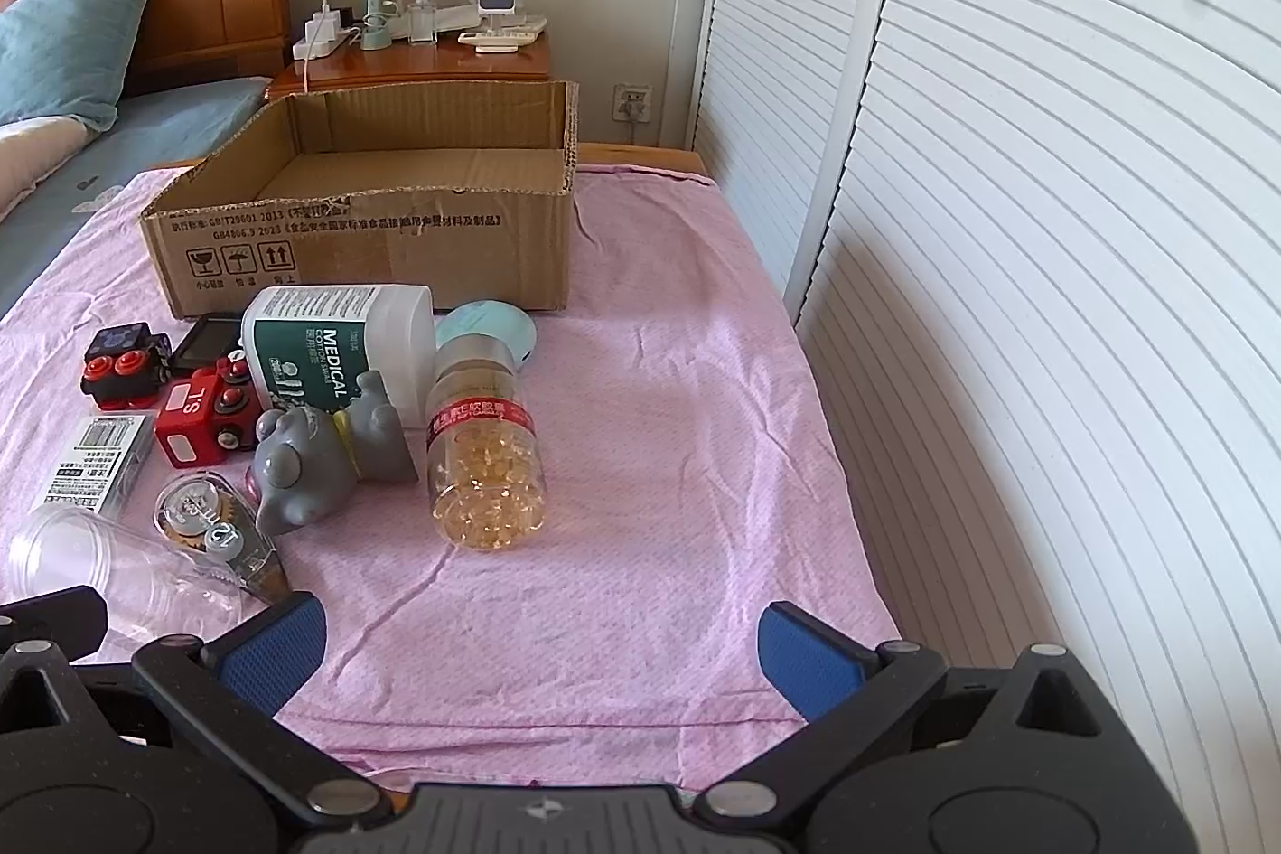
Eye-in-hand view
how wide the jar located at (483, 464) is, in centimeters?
roughly 4.3 centimeters
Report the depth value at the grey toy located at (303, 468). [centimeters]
25.6 centimeters, roughly.
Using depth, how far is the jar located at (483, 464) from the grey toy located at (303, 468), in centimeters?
7.3 centimeters
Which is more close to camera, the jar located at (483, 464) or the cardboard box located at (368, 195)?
The jar is closer to the camera.
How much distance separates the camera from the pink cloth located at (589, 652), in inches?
The depth is 9.5 inches.
